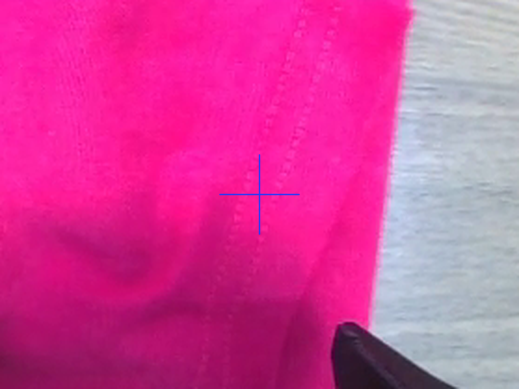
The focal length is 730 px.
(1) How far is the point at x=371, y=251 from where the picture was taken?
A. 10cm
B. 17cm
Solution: B
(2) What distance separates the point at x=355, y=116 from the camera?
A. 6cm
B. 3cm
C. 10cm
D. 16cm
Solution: D
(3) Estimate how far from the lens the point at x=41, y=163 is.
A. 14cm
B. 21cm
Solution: A
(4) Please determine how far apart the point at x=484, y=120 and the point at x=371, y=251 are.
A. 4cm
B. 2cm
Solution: A
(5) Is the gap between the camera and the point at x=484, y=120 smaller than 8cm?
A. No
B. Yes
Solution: A
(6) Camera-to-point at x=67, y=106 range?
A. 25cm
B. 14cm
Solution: B
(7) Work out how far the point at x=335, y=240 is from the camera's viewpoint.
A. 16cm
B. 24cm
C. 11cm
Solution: A
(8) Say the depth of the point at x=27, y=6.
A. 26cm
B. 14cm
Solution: B
